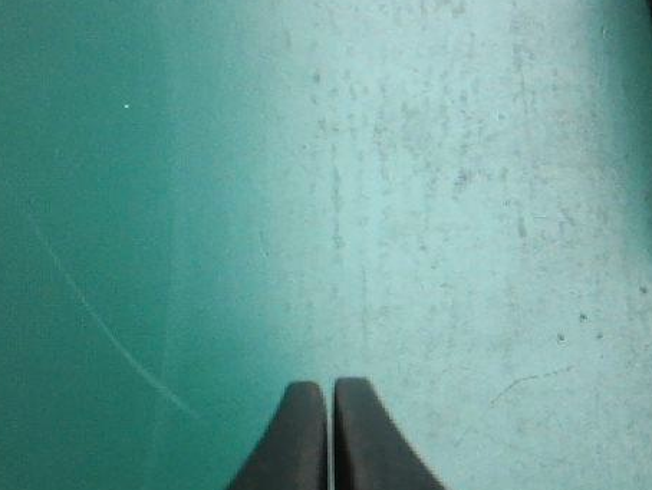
Checking: how far is point 259,207 from my camera right now? (Unit: cm)
=> 30 cm
Depth to point 533,9, please. (Unit: cm)
=> 32 cm
Please tell me the depth of point 642,219 as seen from the camera. (Unit: cm)
=> 31 cm
What's the distance from my viewpoint to point 295,354? (Unit: cm)
=> 29 cm
How far is it from point 295,354 over to point 613,359? (Unit: cm)
=> 13 cm
What's the distance from my viewpoint to point 320,313? (Unit: cm)
=> 29 cm
